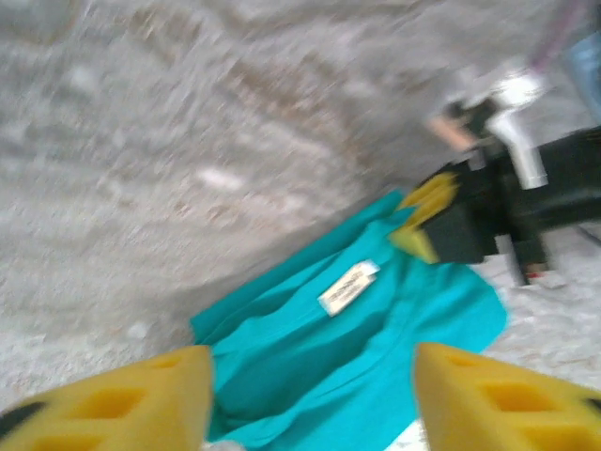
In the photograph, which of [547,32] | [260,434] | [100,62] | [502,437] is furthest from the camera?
[547,32]

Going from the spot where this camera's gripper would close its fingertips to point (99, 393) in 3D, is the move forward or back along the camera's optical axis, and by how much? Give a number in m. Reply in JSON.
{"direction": "back", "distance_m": 0.023}

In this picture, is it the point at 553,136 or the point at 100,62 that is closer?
the point at 100,62

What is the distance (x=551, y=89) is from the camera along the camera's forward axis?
1.395 feet

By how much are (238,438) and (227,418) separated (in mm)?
12

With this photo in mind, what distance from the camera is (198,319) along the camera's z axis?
237 millimetres

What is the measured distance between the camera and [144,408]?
62 mm

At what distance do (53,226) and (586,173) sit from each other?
0.319 meters

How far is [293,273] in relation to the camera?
0.253m

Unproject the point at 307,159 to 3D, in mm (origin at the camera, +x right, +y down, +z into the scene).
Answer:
(2, -53, 294)

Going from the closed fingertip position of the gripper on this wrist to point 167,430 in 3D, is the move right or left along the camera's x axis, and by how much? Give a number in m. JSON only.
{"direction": "left", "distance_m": 0.027}

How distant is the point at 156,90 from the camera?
26.1 cm

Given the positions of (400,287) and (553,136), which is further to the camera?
(553,136)

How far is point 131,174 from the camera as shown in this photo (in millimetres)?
245

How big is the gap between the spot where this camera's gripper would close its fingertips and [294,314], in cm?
14.3

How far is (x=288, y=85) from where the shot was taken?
11.83 inches

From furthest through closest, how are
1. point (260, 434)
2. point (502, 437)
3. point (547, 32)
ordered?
point (547, 32) → point (260, 434) → point (502, 437)

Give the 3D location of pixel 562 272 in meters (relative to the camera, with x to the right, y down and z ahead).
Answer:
(0.264, 0.048, 0.375)

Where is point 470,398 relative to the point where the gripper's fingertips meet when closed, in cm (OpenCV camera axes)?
(2.7, -0.5, -3.0)

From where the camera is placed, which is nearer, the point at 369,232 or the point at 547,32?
the point at 369,232

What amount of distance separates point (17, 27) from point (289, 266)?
0.237 metres

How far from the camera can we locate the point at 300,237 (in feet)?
0.918

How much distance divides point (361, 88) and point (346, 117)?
0.034 m

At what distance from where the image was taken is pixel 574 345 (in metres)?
0.362

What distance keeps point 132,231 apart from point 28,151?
3.09 inches

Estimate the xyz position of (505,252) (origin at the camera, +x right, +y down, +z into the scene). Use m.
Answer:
(0.140, 0.018, 0.256)

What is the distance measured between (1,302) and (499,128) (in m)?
0.296
